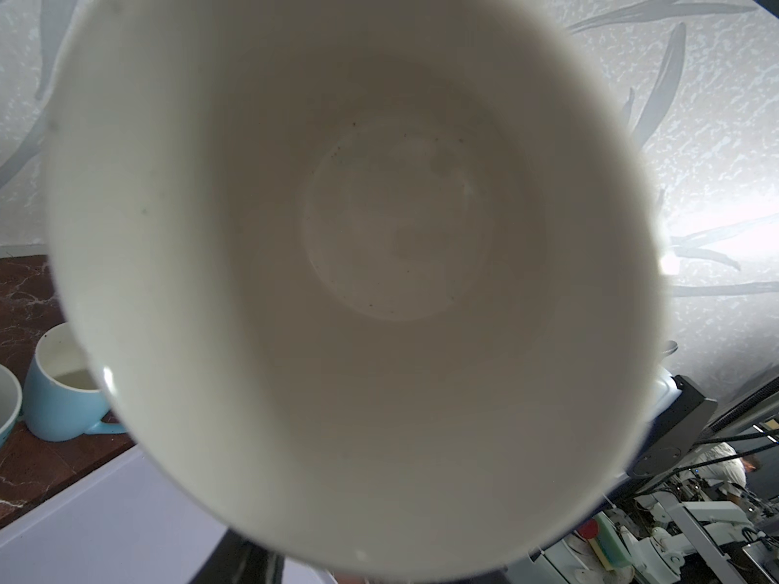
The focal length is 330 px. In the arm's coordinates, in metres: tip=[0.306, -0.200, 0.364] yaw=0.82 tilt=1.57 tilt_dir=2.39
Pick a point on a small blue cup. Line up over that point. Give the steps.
Small blue cup: pixel (62, 400)
Spot straight below the gripper: below the picture
Offset right in the picture ~ -0.134 m
Offset up in the picture ~ 0.168 m
Picture right, in the arm's axes = (cos(yaw), sin(yaw)) = (cos(0.82), sin(0.82)) = (0.682, 0.731)
Picture up, in the arm's axes = (-sin(yaw), cos(yaw)) = (-0.731, 0.682)
Move = offset right * picture right + offset up * picture up = -0.134 * (0.682, 0.731) + 0.168 * (-0.731, 0.682) = (-0.214, 0.017) m
Target = tip + move = (0.306, -0.200) + (-0.214, 0.017) = (0.092, -0.183) m
Length of the move = sqrt((-0.214)**2 + 0.017**2) = 0.215 m
Lined up before the move (within 0.02 m)? 0.215 >= 0.02, so no
